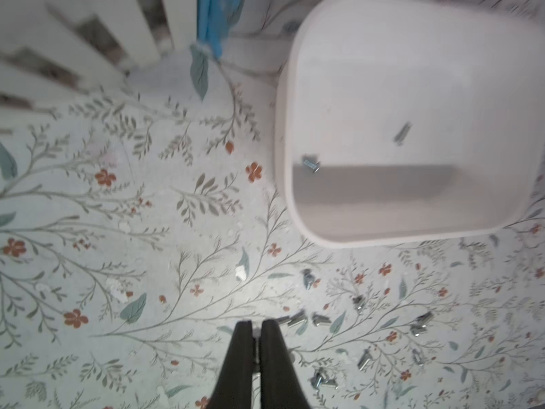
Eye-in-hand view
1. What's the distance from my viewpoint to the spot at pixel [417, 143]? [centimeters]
Approximately 24.1 cm
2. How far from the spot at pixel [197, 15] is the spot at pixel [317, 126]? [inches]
Approximately 4.7 in
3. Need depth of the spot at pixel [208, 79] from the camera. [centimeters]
Approximately 18.5 cm
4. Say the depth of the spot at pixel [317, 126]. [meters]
Approximately 0.210 m
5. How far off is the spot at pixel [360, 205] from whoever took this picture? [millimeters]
Approximately 241 mm
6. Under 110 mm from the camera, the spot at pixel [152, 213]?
No
